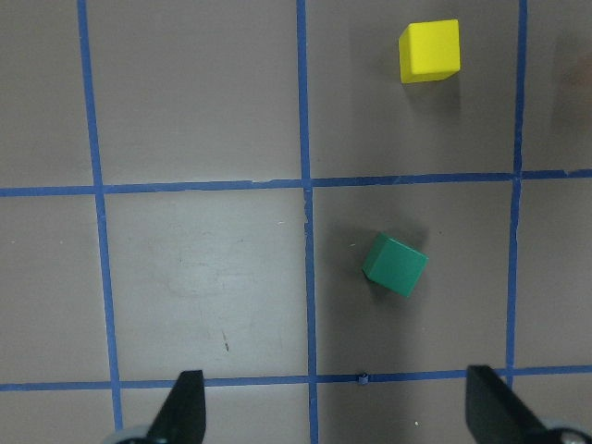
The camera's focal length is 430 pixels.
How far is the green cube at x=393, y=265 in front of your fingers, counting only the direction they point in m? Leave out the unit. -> 0.292
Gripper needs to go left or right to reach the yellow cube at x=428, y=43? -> right
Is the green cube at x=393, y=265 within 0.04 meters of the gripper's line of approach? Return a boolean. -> false
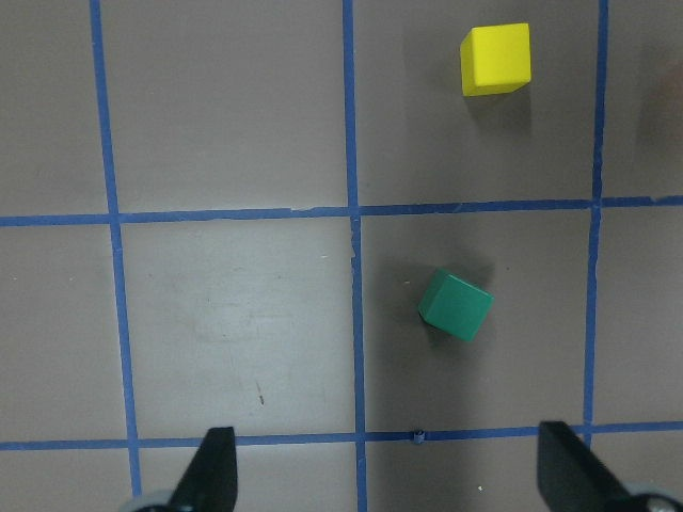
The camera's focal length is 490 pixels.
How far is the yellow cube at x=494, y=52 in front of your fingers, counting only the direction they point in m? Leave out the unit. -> 0.293
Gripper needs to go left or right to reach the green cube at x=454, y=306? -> right
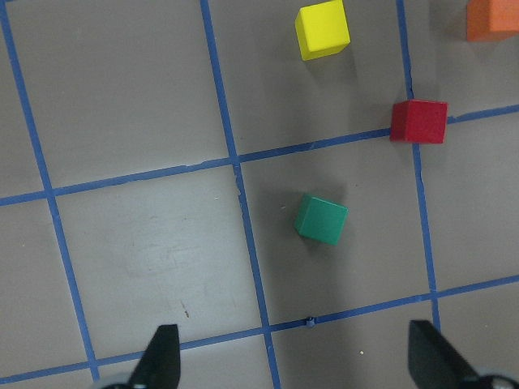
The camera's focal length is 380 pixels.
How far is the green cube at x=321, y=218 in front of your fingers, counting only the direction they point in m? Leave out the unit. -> 0.294
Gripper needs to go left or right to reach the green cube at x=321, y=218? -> right
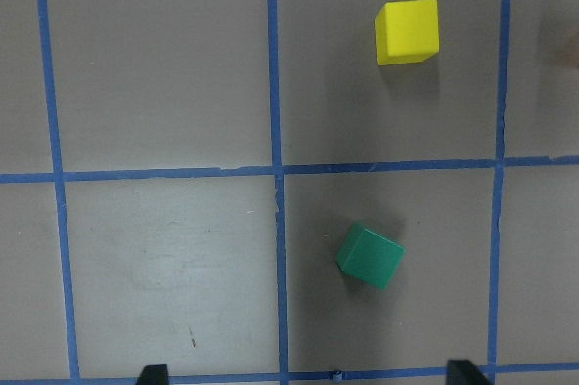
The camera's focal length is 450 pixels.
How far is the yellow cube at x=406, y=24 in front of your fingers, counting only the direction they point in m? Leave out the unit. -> 0.294
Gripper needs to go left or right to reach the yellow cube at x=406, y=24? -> right
